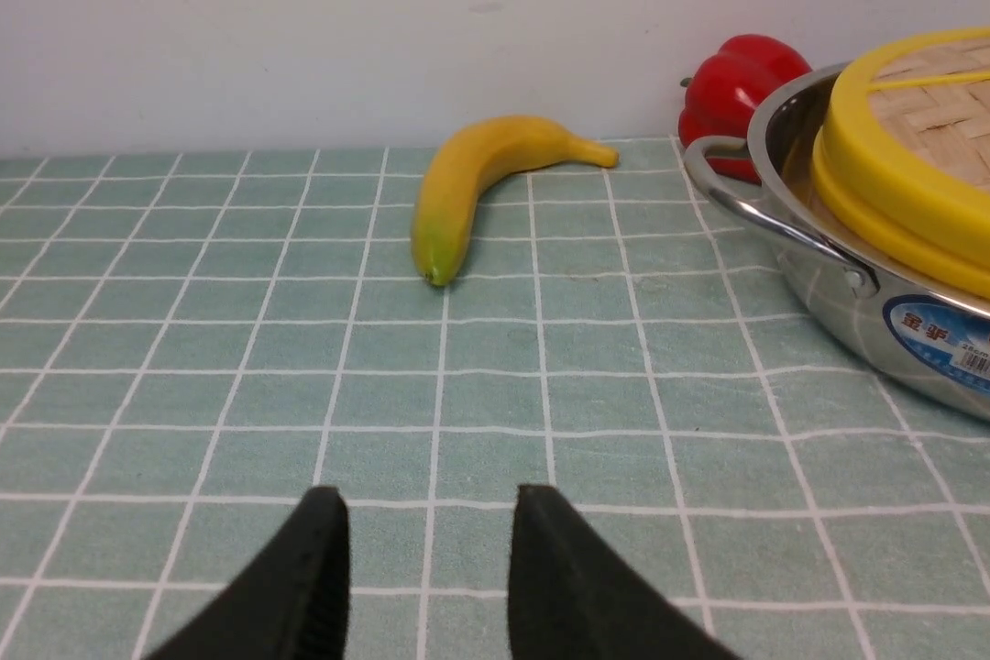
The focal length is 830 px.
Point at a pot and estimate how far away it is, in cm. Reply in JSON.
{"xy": [917, 326], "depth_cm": 30.3}
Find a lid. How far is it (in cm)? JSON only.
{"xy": [908, 131], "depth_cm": 31.5}
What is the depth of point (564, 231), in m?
0.465
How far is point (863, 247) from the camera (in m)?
0.310
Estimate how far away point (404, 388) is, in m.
0.370
